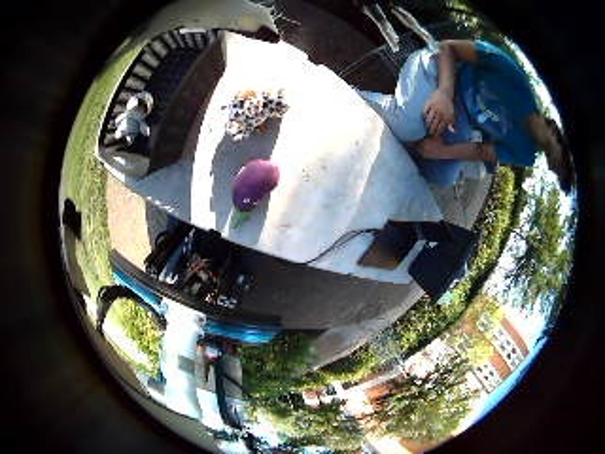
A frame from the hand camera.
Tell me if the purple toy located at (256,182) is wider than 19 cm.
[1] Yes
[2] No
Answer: [2] No
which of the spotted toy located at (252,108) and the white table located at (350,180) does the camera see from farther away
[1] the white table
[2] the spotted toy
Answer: [1] the white table
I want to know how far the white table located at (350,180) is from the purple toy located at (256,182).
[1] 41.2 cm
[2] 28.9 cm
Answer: [2] 28.9 cm
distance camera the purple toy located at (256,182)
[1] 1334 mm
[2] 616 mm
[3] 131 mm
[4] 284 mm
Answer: [4] 284 mm
